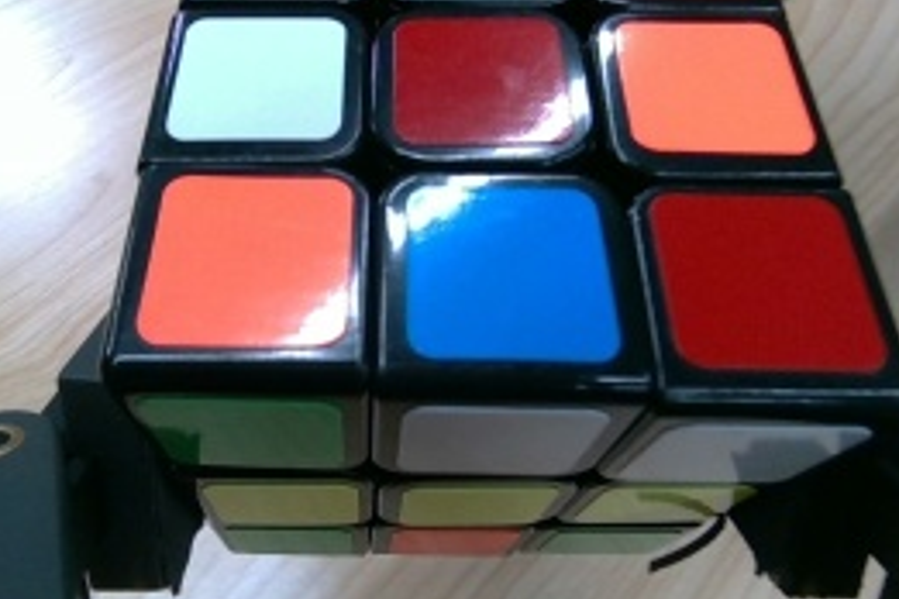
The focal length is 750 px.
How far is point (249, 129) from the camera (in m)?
0.073
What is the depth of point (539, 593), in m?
0.158
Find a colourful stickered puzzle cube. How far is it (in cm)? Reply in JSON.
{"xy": [504, 328], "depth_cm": 6.3}
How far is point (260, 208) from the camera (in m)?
0.069
